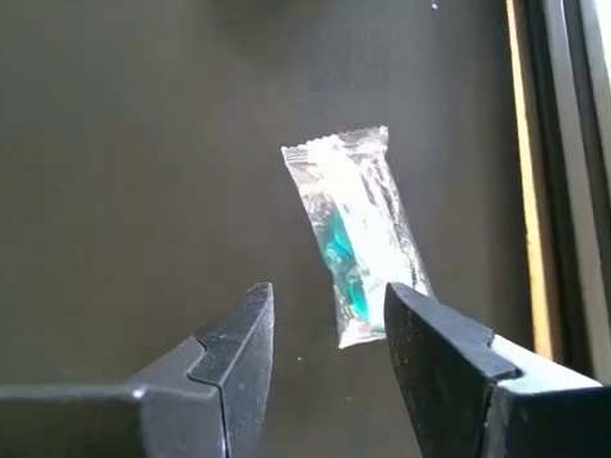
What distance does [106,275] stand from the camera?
14.6 cm

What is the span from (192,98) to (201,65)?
0.050 ft

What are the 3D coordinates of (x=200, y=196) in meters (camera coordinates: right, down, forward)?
(-0.039, -0.012, 0.154)

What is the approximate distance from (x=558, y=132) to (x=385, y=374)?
0.110m

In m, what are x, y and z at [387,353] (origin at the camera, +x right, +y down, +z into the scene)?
(0.028, 0.043, 0.142)

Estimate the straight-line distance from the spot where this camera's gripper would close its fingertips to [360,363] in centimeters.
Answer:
4.3

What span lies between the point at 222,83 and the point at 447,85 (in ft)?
0.297

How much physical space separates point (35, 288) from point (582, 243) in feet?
0.630

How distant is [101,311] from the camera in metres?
0.143

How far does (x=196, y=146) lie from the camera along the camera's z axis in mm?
158

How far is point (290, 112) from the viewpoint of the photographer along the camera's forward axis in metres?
0.163

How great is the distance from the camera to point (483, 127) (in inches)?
6.40

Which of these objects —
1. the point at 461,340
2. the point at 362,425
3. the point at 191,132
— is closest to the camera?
the point at 461,340

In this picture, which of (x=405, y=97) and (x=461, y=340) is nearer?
(x=461, y=340)

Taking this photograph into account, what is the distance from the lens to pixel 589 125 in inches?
5.89

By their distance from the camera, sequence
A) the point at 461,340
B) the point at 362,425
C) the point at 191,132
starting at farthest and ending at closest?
the point at 191,132 → the point at 362,425 → the point at 461,340

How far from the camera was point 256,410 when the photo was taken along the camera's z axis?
82 millimetres

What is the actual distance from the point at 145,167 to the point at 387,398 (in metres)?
0.121

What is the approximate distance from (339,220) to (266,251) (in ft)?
0.093

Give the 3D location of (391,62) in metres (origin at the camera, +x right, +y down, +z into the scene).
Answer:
(0.035, -0.068, 0.168)

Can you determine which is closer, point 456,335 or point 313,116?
point 456,335

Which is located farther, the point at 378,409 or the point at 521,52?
the point at 521,52

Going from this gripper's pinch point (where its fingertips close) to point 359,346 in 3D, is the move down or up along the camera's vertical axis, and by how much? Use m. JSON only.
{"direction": "down", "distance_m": 0.022}

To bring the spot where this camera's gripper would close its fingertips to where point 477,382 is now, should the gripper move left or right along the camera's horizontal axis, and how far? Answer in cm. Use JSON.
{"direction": "right", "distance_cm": 1.8}

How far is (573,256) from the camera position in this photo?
0.143 metres

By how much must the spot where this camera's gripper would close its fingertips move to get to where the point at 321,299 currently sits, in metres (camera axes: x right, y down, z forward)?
(-0.003, 0.006, 0.036)

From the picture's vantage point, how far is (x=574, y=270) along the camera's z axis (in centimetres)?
14.2
